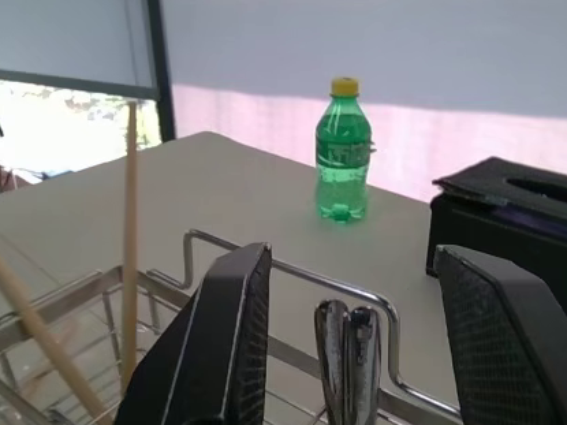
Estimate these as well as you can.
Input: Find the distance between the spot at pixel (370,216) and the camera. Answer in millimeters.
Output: 646mm.
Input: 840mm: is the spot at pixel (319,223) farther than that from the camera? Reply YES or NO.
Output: NO.
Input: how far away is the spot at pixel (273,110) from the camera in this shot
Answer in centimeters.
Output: 113.3cm.
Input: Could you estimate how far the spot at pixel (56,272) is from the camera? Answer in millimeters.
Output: 546mm.
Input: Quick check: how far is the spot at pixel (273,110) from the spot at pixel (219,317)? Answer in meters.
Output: 1.086m.
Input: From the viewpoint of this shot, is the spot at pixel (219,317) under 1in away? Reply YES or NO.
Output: NO.
